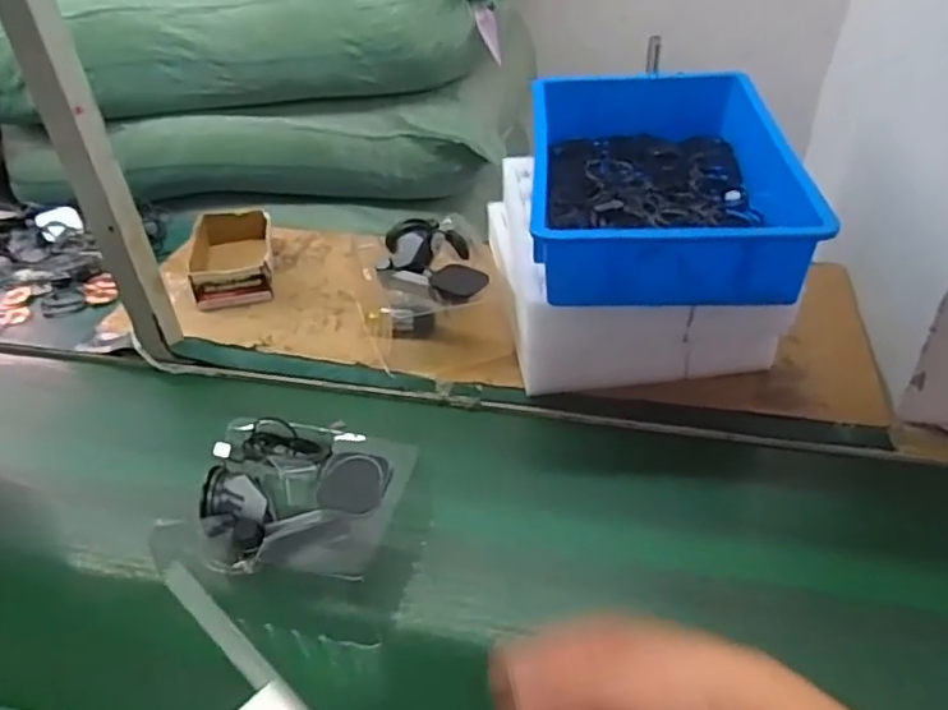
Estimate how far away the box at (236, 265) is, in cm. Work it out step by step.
Edges: (228, 211), (228, 307)
Physical size: about 13.6 cm
Size in pixels = 307 - 211 = 96 px
Focal length: about 720 px
Distance = focal length * physical size / size in pixels = 720 * 13.6 / 96 = 102.0 cm
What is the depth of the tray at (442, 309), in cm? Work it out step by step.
Edges: (448, 216), (449, 382)
Physical size: about 20.4 cm
Size in pixels = sqrt((449 - 448)^2 + (382 - 216)^2) = 166 px
Distance = focal length * physical size / size in pixels = 720 * 20.4 / 166 = 88.5 cm
